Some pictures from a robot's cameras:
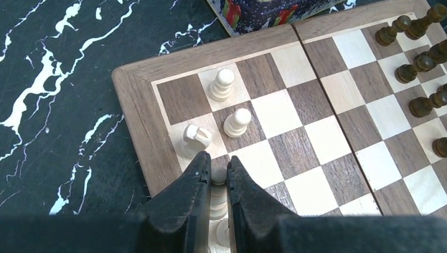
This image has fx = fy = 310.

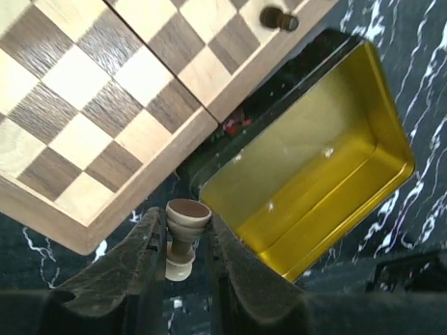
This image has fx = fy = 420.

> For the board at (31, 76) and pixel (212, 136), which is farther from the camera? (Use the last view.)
Pixel (212, 136).
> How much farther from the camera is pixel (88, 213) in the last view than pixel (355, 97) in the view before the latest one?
53 mm.
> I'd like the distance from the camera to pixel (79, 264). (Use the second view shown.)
About 336 mm.
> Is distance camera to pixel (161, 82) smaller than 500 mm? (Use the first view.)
Yes.
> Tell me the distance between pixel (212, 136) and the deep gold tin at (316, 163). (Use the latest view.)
About 140 mm.
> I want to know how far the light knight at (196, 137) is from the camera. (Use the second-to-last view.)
About 170 mm.
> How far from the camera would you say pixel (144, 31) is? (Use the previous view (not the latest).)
About 251 mm.
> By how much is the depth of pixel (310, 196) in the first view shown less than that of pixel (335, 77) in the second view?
160 mm.
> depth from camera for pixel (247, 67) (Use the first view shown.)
About 229 mm.
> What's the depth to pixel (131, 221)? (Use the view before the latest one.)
About 33 mm.
